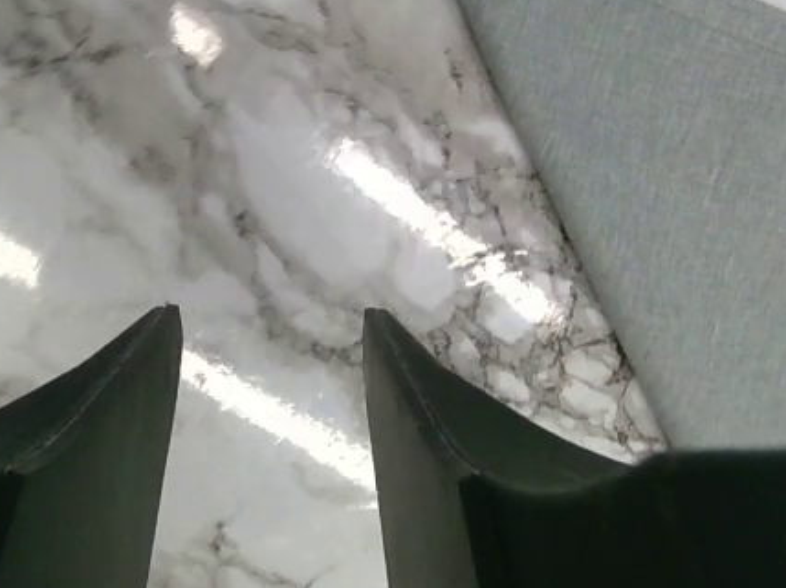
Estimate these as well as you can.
Question: how far forward must the claw go to be level with the grey napkin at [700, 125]
(A) 5 cm
(B) 8 cm
(C) 24 cm
(D) 14 cm
Answer: D

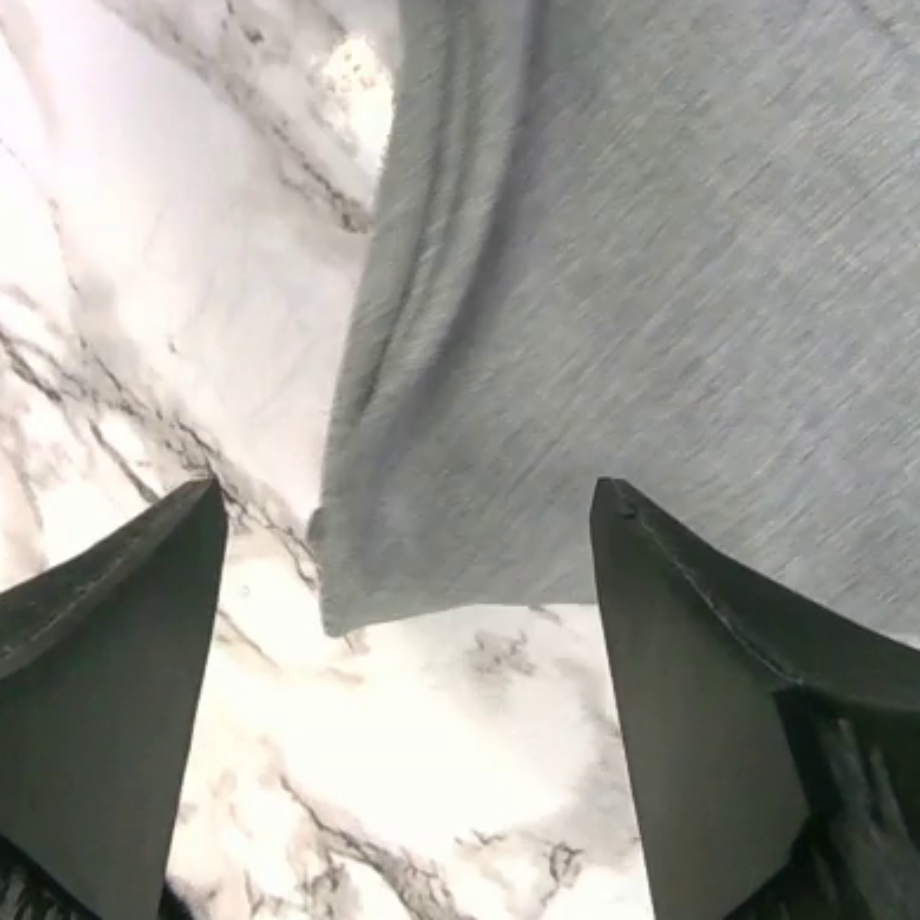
Question: how far forward must the claw go to be level with the cloth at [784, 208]
(A) 6 cm
(B) 11 cm
Answer: A

